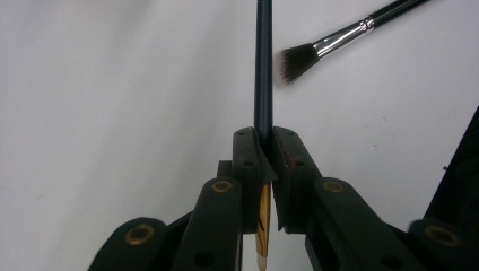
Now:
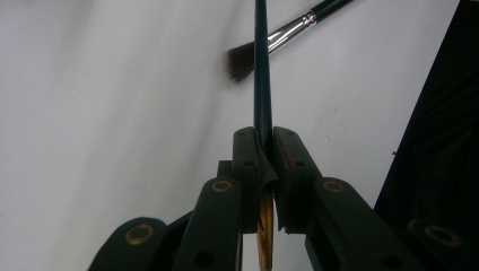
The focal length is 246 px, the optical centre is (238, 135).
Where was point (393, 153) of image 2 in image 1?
[444, 167]
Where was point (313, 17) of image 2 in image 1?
[371, 23]
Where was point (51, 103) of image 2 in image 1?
[100, 88]
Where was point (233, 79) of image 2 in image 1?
[285, 79]
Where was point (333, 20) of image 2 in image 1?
[390, 29]
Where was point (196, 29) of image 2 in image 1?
[250, 27]
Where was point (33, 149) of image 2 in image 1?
[77, 132]
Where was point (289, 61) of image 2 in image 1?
[342, 66]
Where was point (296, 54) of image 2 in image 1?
[349, 59]
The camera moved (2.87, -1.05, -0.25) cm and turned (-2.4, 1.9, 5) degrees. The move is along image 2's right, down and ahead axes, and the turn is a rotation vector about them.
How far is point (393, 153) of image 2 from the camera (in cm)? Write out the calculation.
In image 1: (444, 167)
Lens distortion: small
Corrected for the turn = (444, 167) rotated by (2.4, -1.9, -5) degrees = (431, 139)
Disparity in x = 431 - 393 = 38 px
Pixels from centre = 431 - 238 = 193 px
Depth = (focal length × move right - pixels from centre × move ahead) / disparity = (246 × 2.87 - 193 × (-0.25)) / 38 = (706.02 - (-48.25)) / 38 = 754.27 / 38 = 19.8 cm
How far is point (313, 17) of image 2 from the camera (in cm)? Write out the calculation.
In image 1: (371, 23)
Lens distortion: small
Corrected for the turn = (371, 23) rotated by (2.4, -1.9, -5) degrees = (353, 1)
Disparity in x = 353 - 313 = 40 px
Pixels from centre = 353 - 238 = 115 px
Depth = (focal length × move right - pixels from centre × move ahead) / disparity = (246 × 2.87 - 115 × (-0.25)) / 40 = (706.02 - (-28.75)) / 40 = 734.77 / 40 = 18.4 cm
